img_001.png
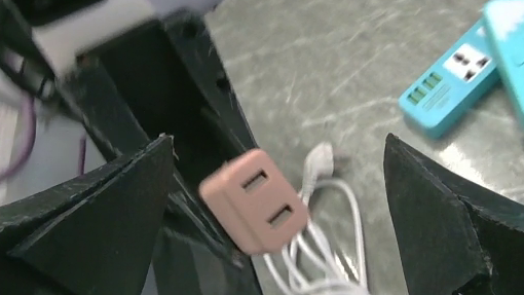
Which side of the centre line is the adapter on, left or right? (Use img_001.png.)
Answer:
Right
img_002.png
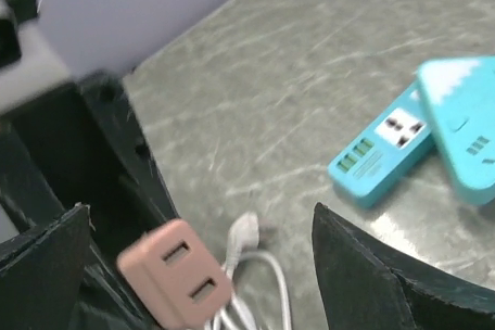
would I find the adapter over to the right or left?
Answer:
Right
